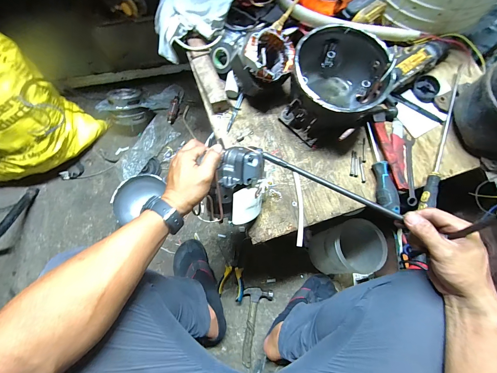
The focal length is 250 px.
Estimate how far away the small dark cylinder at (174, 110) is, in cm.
89.4
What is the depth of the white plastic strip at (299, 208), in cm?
48.7
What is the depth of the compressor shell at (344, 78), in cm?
49.3
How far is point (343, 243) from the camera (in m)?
0.62
